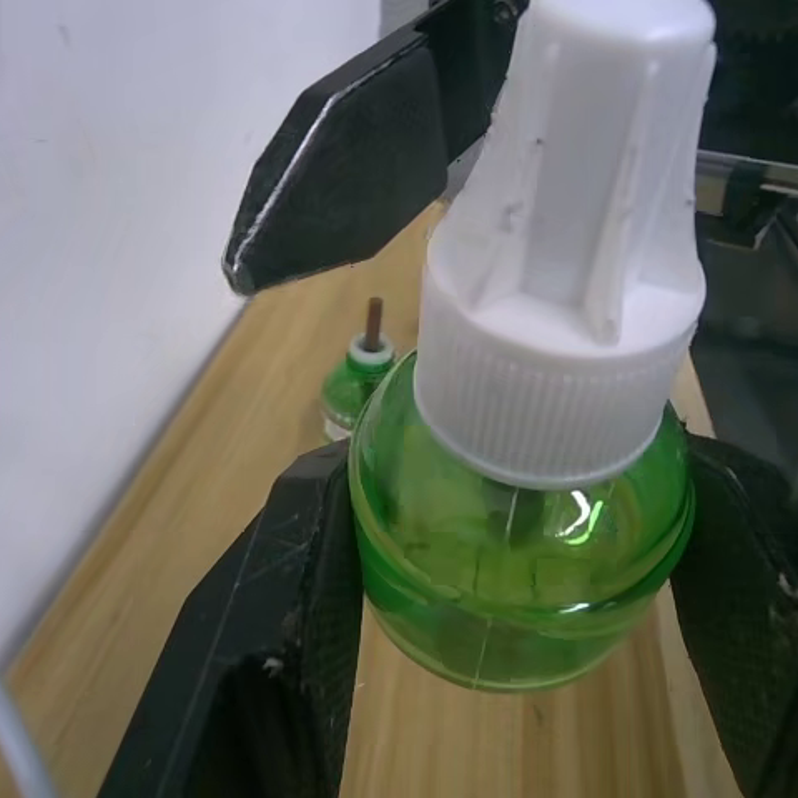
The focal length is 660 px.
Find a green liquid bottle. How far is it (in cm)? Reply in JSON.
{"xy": [527, 527], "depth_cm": 6.6}
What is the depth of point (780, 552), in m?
0.064
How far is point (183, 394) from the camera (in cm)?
34.1
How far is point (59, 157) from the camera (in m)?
0.211
